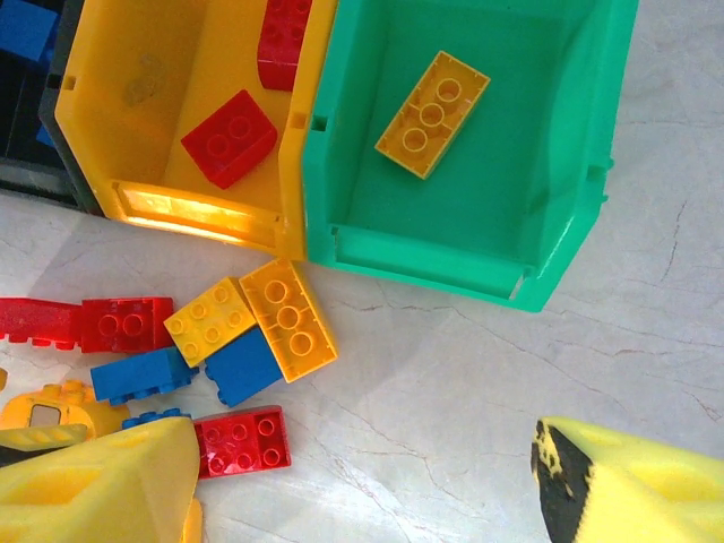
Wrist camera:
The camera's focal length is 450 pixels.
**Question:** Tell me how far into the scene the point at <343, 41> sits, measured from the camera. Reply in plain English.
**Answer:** Estimated at 0.19 metres.

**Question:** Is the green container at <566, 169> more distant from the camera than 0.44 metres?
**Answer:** no

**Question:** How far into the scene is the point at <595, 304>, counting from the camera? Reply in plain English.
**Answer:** I'd estimate 0.24 metres.

